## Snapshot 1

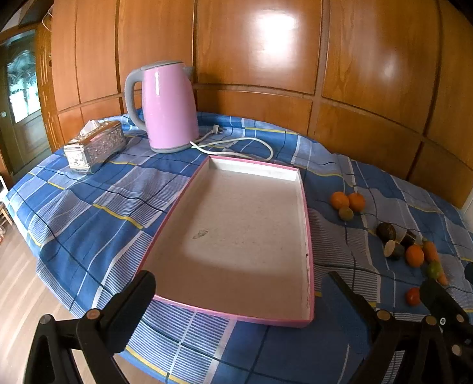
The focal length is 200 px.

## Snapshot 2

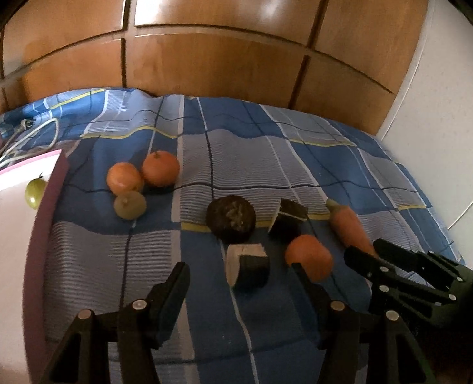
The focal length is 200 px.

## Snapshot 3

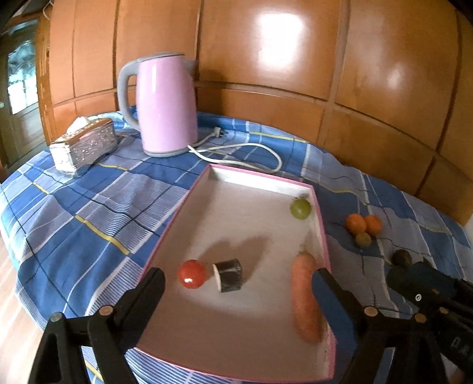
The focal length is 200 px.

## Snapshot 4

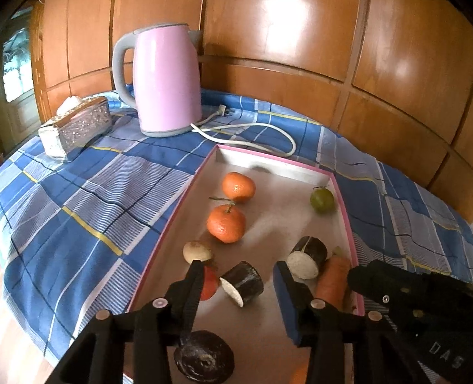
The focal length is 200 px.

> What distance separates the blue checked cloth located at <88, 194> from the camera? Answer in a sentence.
The range from the camera to the blue checked cloth located at <88, 194> is 24.0 centimeters.
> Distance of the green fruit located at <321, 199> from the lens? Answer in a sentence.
From the look of it, the green fruit located at <321, 199> is 24.1 centimeters from the camera.
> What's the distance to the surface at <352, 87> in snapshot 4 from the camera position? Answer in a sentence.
The range from the camera to the surface at <352, 87> in snapshot 4 is 38.2 centimeters.
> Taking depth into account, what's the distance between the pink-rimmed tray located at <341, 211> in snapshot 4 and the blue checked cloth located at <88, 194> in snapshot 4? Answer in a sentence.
The distance of the pink-rimmed tray located at <341, 211> in snapshot 4 from the blue checked cloth located at <88, 194> in snapshot 4 is about 35.8 centimeters.
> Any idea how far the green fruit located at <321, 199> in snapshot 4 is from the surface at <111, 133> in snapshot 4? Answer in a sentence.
From the green fruit located at <321, 199> in snapshot 4 to the surface at <111, 133> in snapshot 4 it is 48.3 centimeters.
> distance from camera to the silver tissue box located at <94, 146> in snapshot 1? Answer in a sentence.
The silver tissue box located at <94, 146> in snapshot 1 appears at a camera distance of 42.5 centimeters.
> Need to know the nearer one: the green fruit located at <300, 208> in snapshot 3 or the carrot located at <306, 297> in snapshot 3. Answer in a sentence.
Of the green fruit located at <300, 208> in snapshot 3 and the carrot located at <306, 297> in snapshot 3, the lower depth value goes to the carrot.
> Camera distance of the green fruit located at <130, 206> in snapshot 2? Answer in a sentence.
Along the camera's viewing axis, the green fruit located at <130, 206> in snapshot 2 is 15.1 centimeters out.
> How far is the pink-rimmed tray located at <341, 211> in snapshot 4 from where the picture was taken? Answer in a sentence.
From the lens, the pink-rimmed tray located at <341, 211> in snapshot 4 is about 22.5 centimeters away.
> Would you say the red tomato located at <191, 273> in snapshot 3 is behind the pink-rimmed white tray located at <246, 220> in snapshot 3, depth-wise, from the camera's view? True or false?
false
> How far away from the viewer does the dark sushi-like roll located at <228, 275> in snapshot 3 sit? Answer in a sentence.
The image puts the dark sushi-like roll located at <228, 275> in snapshot 3 at a depth of 17.6 centimeters.
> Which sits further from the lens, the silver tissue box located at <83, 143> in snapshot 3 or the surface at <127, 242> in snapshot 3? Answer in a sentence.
Given the surface at <127, 242> in snapshot 3 and the silver tissue box located at <83, 143> in snapshot 3, the farther one from the lens is the silver tissue box located at <83, 143> in snapshot 3.
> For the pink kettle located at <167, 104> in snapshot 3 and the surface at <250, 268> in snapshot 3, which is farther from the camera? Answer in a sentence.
Of the pink kettle located at <167, 104> in snapshot 3 and the surface at <250, 268> in snapshot 3, the more distant from the viewpoint is the pink kettle located at <167, 104> in snapshot 3.
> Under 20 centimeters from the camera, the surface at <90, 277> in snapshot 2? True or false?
true
